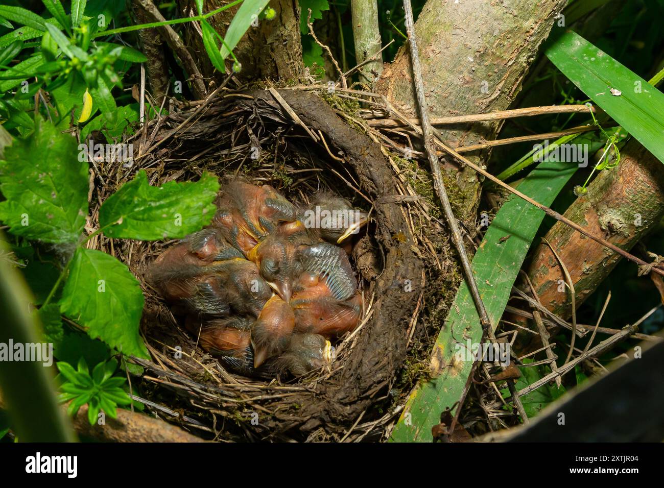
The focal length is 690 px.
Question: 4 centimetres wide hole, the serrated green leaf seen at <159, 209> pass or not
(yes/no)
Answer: yes

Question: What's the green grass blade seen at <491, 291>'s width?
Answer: 1.9 centimetres

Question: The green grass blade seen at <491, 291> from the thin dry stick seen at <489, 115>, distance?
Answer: 7.2 centimetres

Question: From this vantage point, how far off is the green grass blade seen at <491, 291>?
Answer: 27.9 centimetres

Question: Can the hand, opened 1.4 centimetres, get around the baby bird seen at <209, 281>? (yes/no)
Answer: no

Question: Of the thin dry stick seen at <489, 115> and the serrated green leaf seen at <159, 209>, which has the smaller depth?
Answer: the serrated green leaf

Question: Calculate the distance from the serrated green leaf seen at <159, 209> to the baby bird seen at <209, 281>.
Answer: 8.5 centimetres

